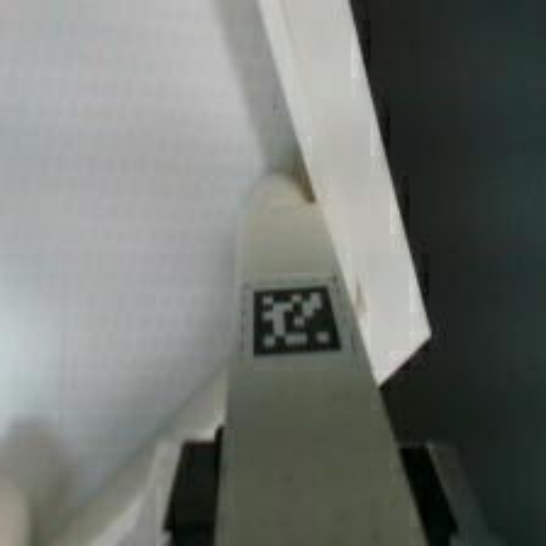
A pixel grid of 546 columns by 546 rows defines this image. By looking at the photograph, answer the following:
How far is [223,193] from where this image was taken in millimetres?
171

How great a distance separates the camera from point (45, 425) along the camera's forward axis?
0.186 metres

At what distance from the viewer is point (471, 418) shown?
0.204 m

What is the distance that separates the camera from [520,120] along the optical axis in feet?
0.573

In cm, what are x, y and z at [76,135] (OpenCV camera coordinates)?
(-8.4, -3.1, 16.2)

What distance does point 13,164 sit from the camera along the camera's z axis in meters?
0.162

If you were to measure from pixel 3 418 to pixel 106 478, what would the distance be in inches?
1.97

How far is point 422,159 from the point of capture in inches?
6.88

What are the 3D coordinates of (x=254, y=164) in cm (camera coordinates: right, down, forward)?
(-1.0, -2.6, 16.9)

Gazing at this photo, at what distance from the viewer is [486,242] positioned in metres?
0.185

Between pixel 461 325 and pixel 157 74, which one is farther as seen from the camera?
pixel 461 325

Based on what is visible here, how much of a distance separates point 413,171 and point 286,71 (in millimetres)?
71

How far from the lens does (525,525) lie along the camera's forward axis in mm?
220

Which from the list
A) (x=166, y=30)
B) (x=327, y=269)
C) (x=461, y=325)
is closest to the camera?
(x=327, y=269)

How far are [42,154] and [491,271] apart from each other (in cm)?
20.6

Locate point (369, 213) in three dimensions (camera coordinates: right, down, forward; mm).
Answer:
(36, -12, 151)

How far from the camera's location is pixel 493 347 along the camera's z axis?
0.196m

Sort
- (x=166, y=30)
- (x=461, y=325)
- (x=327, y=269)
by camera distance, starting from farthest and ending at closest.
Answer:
(x=461, y=325)
(x=166, y=30)
(x=327, y=269)

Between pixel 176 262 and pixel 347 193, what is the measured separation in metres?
0.079

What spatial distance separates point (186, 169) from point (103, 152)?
3.5 centimetres

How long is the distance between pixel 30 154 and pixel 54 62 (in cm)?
2.5

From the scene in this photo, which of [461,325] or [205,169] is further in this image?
[461,325]

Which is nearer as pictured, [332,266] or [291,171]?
[332,266]
